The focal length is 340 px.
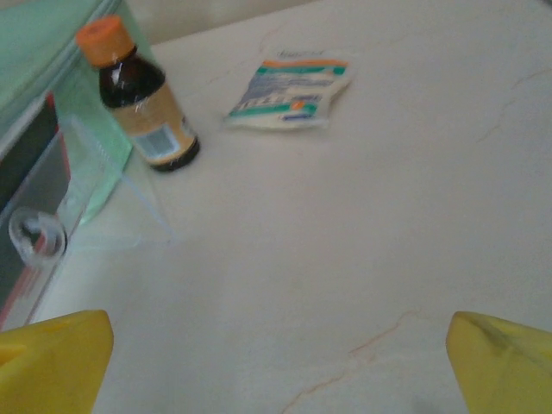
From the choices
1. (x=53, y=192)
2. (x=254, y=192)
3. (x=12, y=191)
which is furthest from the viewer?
(x=254, y=192)

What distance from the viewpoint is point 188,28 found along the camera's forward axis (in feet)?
1.341

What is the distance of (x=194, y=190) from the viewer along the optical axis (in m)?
0.237

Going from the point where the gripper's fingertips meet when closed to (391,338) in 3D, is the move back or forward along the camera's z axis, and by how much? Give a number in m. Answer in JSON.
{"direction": "forward", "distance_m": 0.056}

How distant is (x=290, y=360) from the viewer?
155 millimetres

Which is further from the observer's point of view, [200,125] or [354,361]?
[200,125]

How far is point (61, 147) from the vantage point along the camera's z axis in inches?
5.35

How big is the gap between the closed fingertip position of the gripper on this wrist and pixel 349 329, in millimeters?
75

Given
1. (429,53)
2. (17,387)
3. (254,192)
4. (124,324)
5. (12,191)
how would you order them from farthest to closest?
(429,53) > (254,192) > (124,324) > (12,191) > (17,387)

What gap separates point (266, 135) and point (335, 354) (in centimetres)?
16.1

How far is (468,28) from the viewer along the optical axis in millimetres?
279

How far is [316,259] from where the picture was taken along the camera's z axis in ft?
0.599

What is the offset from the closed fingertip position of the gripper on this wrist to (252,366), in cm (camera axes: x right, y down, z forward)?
(-1.2, 4.1, 6.3)

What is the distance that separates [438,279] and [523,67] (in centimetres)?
18.0

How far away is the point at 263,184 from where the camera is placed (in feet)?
0.738

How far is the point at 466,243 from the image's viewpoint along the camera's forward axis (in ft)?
0.553

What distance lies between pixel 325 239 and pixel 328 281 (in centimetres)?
2.5

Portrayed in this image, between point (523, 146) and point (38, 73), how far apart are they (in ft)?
0.957

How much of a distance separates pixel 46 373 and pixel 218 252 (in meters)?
0.132

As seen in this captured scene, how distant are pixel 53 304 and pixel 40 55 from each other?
158mm

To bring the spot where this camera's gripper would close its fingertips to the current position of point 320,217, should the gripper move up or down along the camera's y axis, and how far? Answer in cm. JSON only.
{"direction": "up", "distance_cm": 2.7}

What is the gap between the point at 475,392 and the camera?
8.2 cm

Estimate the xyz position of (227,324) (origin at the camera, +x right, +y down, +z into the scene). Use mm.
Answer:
(-24, 60, 172)

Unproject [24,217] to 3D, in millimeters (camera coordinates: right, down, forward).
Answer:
(-86, 4, 115)

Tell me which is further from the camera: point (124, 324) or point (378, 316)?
point (124, 324)

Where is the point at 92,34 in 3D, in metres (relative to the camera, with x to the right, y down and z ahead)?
(-0.101, -0.096, 0.187)

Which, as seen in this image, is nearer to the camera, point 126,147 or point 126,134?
point 126,134
